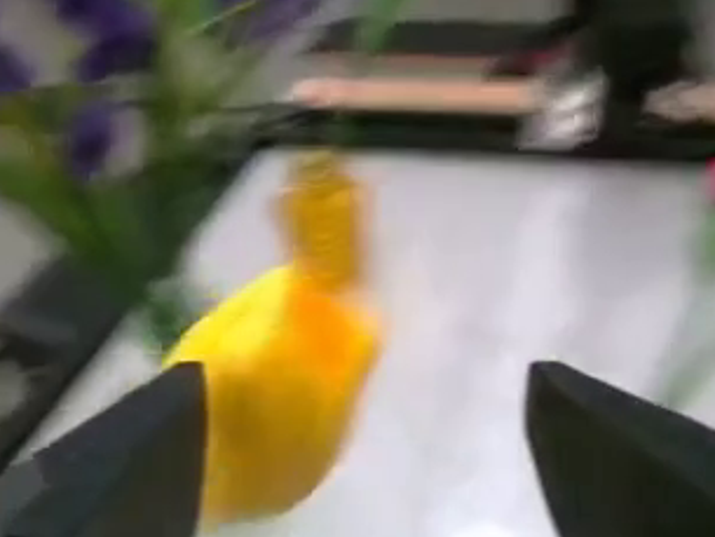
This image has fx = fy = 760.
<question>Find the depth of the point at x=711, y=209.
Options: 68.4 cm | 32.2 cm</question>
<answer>68.4 cm</answer>
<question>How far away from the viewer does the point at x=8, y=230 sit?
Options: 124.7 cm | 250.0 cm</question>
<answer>250.0 cm</answer>
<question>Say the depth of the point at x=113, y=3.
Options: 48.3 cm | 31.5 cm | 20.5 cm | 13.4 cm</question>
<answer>31.5 cm</answer>
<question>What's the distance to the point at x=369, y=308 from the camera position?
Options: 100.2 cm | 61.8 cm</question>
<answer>61.8 cm</answer>
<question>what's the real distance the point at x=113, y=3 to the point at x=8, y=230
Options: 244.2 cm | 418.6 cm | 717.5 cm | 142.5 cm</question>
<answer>244.2 cm</answer>
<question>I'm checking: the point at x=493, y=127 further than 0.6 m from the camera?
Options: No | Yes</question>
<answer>Yes</answer>
